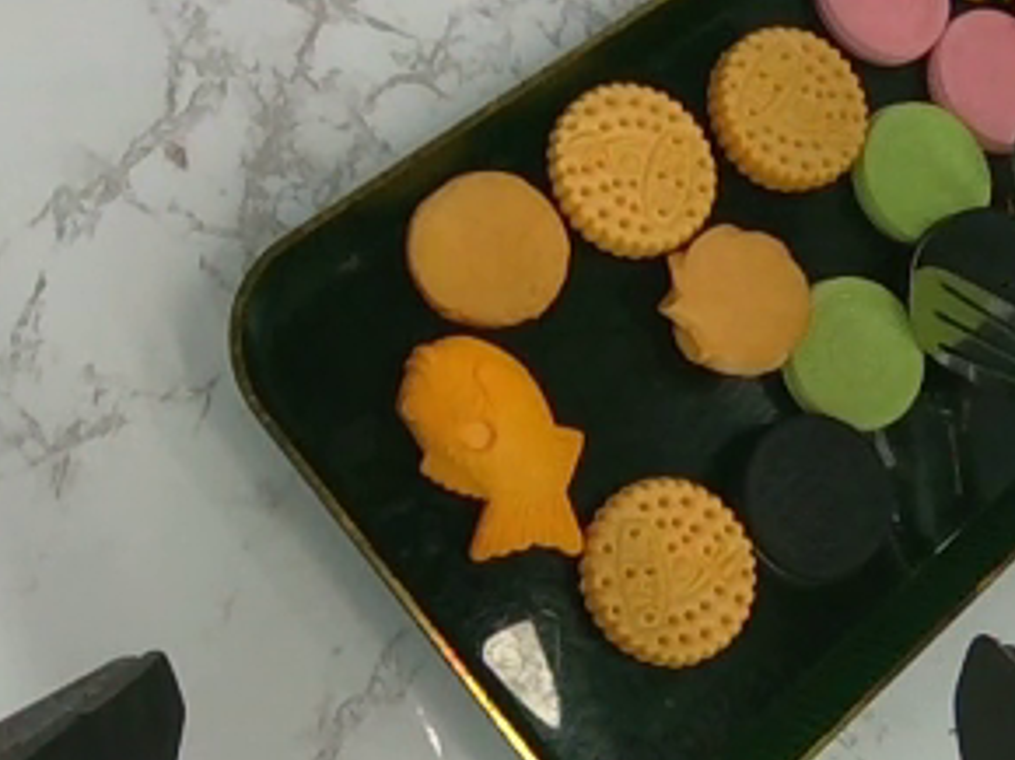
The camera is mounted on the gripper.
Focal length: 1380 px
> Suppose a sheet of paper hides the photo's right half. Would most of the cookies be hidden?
Yes.
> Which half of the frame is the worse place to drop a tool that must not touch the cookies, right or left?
Right.
